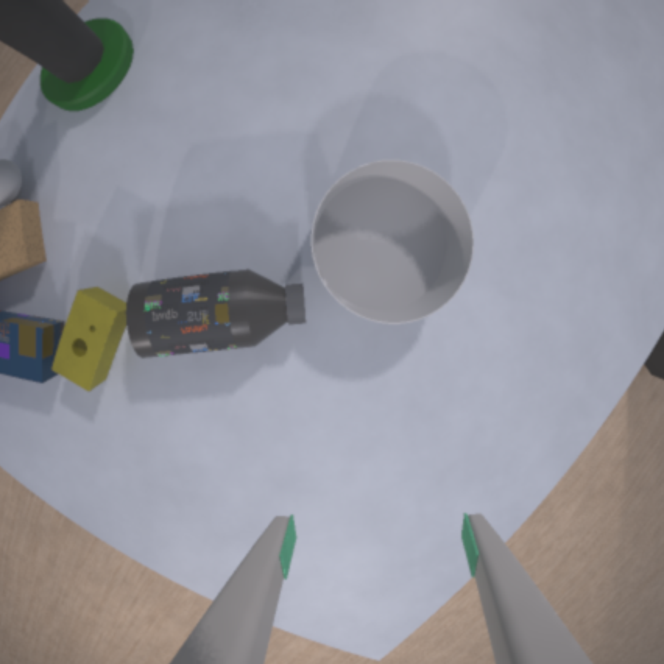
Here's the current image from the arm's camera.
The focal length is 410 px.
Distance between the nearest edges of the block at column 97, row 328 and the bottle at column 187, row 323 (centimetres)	1.6
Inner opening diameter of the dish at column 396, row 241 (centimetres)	11.6
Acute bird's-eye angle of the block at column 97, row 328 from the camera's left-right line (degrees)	60
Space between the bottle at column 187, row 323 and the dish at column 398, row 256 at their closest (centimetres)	1.3
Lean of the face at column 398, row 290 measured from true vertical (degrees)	90
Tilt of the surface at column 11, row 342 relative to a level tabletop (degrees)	0
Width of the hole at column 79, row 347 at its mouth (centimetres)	1.5
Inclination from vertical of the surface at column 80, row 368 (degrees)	90
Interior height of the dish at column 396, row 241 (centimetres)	4.7
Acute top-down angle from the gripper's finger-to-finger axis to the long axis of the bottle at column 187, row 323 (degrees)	2
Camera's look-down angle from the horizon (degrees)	79
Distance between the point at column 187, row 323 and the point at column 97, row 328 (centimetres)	8.5
